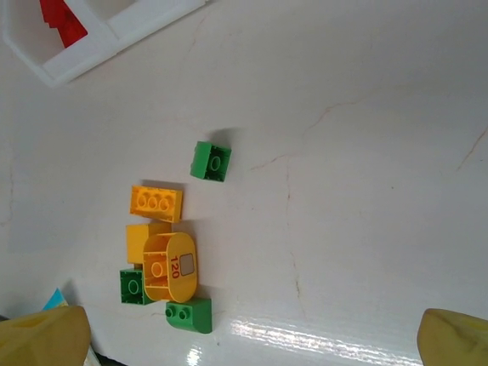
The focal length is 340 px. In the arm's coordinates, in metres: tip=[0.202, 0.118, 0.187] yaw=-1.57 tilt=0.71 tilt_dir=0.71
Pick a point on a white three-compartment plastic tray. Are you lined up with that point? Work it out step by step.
White three-compartment plastic tray: pixel (116, 25)
Spot straight below the gripper: (367, 260)
Error right in the picture: about -0.230 m
Error up in the picture: about 0.222 m
Picture right, in the arm's axes = (cos(yaw), sin(yaw)) = (cos(-1.57), sin(-1.57)) = (0.001, -1.000)
Picture up, in the arm's axes = (-sin(yaw), cos(yaw)) = (1.000, 0.001)
Move = error right * picture right + error up * picture up = -0.230 * (0.001, -1.000) + 0.222 * (1.000, 0.001) = (0.222, 0.230) m
Goal = tip + move = (0.202, 0.118) + (0.222, 0.230) = (0.424, 0.348) m
Length of the move = sqrt(0.222^2 + 0.230^2) = 0.320 m
Lined up (within 0.02 m)? 0.320 >= 0.02, so no
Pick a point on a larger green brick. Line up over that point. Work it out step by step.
Larger green brick: pixel (133, 291)
Spot straight below the gripper: (367, 260)
Error right in the picture: about -0.205 m
Error up in the picture: about -0.039 m
Picture right, in the arm's axes = (cos(yaw), sin(yaw)) = (cos(-1.57), sin(-1.57)) = (0.001, -1.000)
Picture up, in the arm's axes = (-sin(yaw), cos(yaw)) = (1.000, 0.001)
Move = error right * picture right + error up * picture up = -0.205 * (0.001, -1.000) + (-0.039) * (1.000, 0.001) = (-0.039, 0.205) m
Goal = tip + move = (0.202, 0.118) + (-0.039, 0.205) = (0.163, 0.323) m
Length of the move = sqrt((-0.039)^2 + 0.205^2) = 0.209 m
Lined up to begin with (within 0.02 m)? 0.209 >= 0.02, so no
